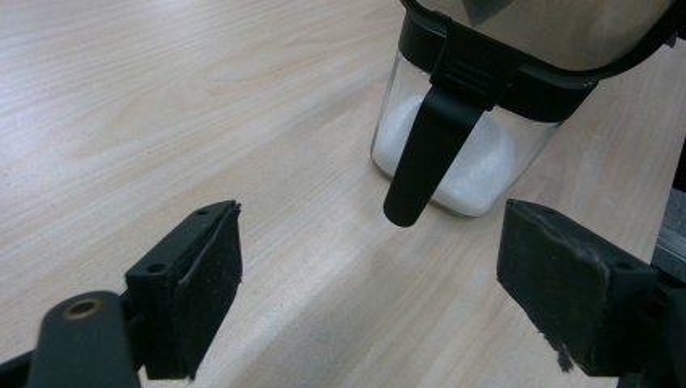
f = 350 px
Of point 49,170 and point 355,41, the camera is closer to point 49,170.
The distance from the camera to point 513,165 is 15 cm.
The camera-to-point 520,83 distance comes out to 12 cm.
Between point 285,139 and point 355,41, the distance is 13 cm.
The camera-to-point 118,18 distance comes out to 25 cm.
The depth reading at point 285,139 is 20 cm.
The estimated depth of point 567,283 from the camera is 7 cm.
